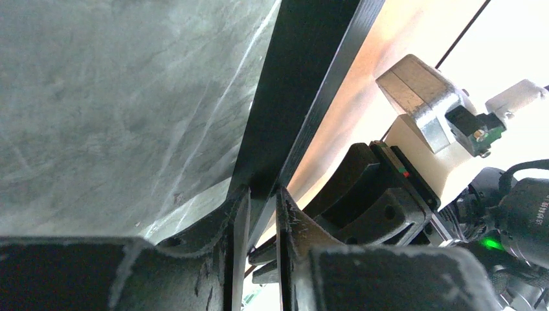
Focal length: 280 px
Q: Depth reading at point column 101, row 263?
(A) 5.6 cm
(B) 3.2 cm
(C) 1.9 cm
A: (B)
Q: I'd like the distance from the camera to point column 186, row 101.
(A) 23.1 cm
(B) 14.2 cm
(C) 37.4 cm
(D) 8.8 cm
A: (D)
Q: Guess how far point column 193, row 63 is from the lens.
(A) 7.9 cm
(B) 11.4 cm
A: (A)
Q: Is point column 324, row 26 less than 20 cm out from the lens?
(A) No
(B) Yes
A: (B)
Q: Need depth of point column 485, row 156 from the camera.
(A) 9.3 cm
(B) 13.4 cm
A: (B)
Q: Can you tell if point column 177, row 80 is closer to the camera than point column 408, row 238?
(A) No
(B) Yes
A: (B)
